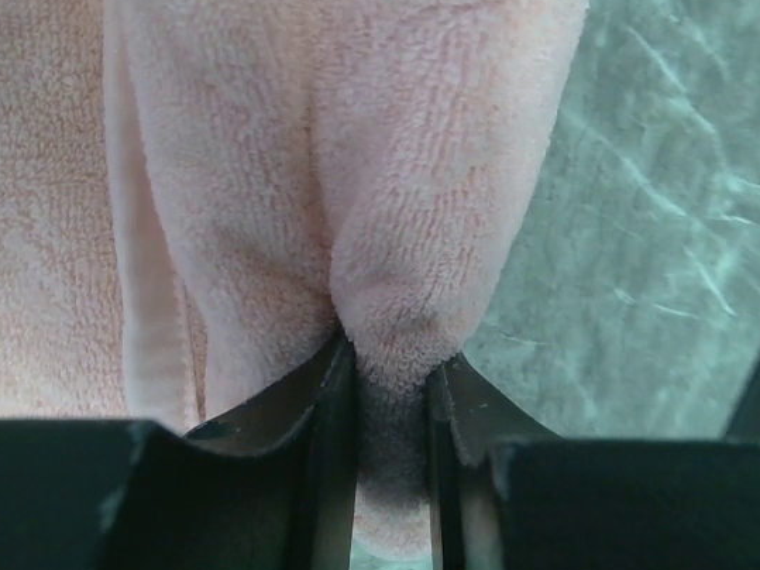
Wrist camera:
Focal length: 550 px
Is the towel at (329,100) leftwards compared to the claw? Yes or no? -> yes
